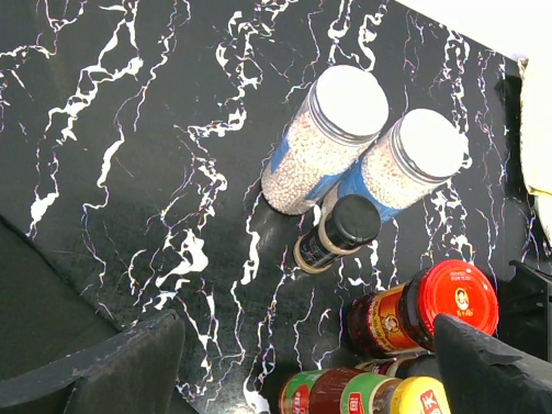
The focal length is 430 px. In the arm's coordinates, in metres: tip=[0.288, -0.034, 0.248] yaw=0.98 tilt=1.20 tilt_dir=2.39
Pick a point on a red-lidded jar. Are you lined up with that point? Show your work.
Red-lidded jar: at (389, 323)
Going straight down, the gripper lands at: (210, 367)
Offset right in the picture ≈ 0.129 m
Offset up in the picture ≈ 0.034 m
Picture right, in the arm's axes = (cos(yaw), sin(yaw)) = (cos(0.98), sin(0.98)) = (0.557, 0.830)
Picture up, in the arm's axes = (-sin(yaw), cos(yaw)) = (-0.830, 0.557)
Move = offset right * picture right + offset up * picture up = 0.129 * (0.557, 0.830) + 0.034 * (-0.830, 0.557) = (0.044, 0.126) m
Goal = tip + move = (0.288, -0.034) + (0.044, 0.126) = (0.332, 0.092) m
Length of the move = sqrt(0.044^2 + 0.126^2) = 0.133 m
Lined up (within 0.02 m)? 0.133 >= 0.02, so no
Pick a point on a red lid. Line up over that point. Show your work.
Red lid: at (454, 288)
Going straight down, the gripper lands at: (210, 367)
Offset right in the picture ≈ 0.149 m
Offset up in the picture ≈ 0.052 m
Picture right, in the arm's axes = (cos(yaw), sin(yaw)) = (cos(0.98), sin(0.98)) = (0.557, 0.830)
Picture up, in the arm's axes = (-sin(yaw), cos(yaw)) = (-0.830, 0.557)
Move = offset right * picture right + offset up * picture up = 0.149 * (0.557, 0.830) + 0.052 * (-0.830, 0.557) = (0.040, 0.153) m
Goal = tip + move = (0.288, -0.034) + (0.040, 0.153) = (0.328, 0.119) m
Length of the move = sqrt(0.040^2 + 0.153^2) = 0.158 m
Lined up before moving (within 0.02 m)? 0.158 >= 0.02, so no
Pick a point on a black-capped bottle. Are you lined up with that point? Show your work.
Black-capped bottle: at (350, 225)
Going straight down, the gripper lands at: (210, 367)
Offset right in the picture ≈ 0.081 m
Offset up in the picture ≈ 0.101 m
Picture right, in the arm's axes = (cos(yaw), sin(yaw)) = (cos(0.98), sin(0.98)) = (0.557, 0.830)
Picture up, in the arm's axes = (-sin(yaw), cos(yaw)) = (-0.830, 0.557)
Move = offset right * picture right + offset up * picture up = 0.081 * (0.557, 0.830) + 0.101 * (-0.830, 0.557) = (-0.039, 0.123) m
Goal = tip + move = (0.288, -0.034) + (-0.039, 0.123) = (0.249, 0.089) m
Length of the move = sqrt((-0.039)^2 + 0.123^2) = 0.129 m
Lined up (within 0.02 m)? 0.129 >= 0.02, so no
